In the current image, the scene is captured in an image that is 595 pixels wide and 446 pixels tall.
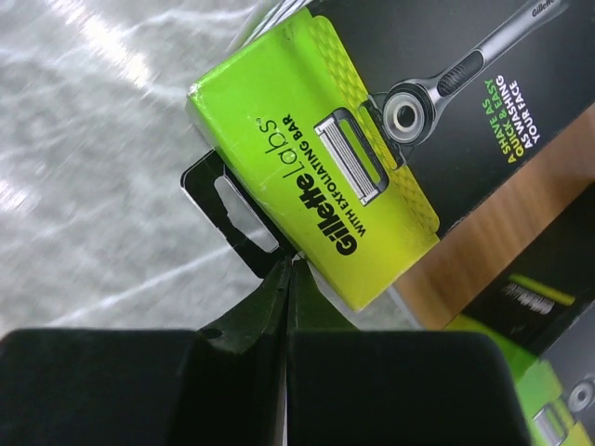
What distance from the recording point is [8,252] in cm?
15.5

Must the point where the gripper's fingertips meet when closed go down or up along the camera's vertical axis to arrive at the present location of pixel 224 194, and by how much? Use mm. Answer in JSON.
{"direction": "up", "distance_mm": 28}

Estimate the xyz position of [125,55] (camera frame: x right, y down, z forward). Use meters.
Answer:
(-0.077, -0.071, 0.155)

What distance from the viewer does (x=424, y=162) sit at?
0.13m

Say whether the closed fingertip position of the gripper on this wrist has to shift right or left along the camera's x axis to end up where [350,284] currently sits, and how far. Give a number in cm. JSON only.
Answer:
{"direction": "right", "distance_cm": 2.2}

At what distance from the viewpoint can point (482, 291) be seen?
0.746 ft

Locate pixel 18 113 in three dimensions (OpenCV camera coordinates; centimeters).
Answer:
(-11.6, -4.4, 14.7)

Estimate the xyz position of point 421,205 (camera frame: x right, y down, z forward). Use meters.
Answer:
(0.044, -0.006, 0.136)

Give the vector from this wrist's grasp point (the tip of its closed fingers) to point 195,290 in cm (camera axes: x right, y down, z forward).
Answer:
(-5.0, 1.7, 3.5)

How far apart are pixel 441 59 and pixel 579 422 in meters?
0.21

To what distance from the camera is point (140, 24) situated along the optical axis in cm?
15.5

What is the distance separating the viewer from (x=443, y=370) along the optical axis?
31mm

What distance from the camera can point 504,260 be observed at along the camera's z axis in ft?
0.76

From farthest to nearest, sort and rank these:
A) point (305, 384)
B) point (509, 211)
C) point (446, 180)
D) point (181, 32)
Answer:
1. point (509, 211)
2. point (181, 32)
3. point (446, 180)
4. point (305, 384)

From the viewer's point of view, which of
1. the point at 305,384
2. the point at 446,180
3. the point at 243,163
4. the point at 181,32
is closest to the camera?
the point at 305,384

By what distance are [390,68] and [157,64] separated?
10.2 cm

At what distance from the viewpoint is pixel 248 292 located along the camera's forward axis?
194 mm

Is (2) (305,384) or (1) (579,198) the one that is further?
(1) (579,198)

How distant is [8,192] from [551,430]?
0.938 ft

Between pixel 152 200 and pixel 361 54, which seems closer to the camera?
pixel 361 54

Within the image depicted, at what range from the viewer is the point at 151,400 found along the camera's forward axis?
30mm

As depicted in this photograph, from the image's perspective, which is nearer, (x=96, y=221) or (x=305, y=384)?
(x=305, y=384)

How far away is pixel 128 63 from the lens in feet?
0.51

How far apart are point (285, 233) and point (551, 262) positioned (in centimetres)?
17.6

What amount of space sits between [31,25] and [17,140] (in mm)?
46

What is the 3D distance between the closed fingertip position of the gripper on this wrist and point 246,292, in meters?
0.06

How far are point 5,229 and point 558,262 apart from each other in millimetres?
282
